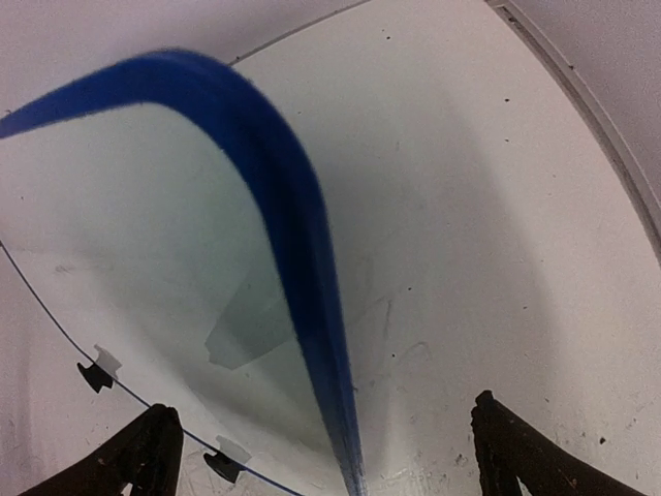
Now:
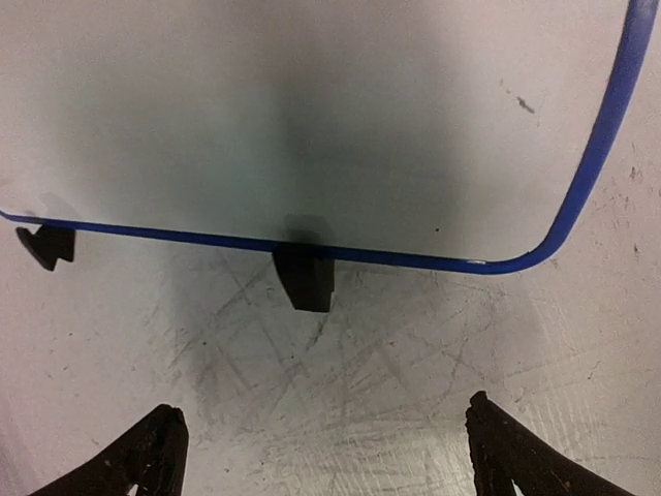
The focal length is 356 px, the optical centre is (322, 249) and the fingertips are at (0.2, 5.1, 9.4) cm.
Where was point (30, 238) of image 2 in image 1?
[85, 369]
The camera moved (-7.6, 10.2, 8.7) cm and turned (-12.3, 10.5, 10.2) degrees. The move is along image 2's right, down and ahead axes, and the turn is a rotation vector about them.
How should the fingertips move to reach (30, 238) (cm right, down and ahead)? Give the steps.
Match in image 1: (85, 369)
Lens distortion: too large to triangulate
Depth by eye ≈ 15.0 cm
Right of the camera ≈ -16.0 cm
Down from the camera ≈ -0.6 cm
Offset = (right, down, depth) - fingertips = (-16.0, -0.6, 15.0) - (0.2, 5.1, 9.4) = (-16.2, -5.7, 5.6) cm
Would closing now pinch that exact spot? no
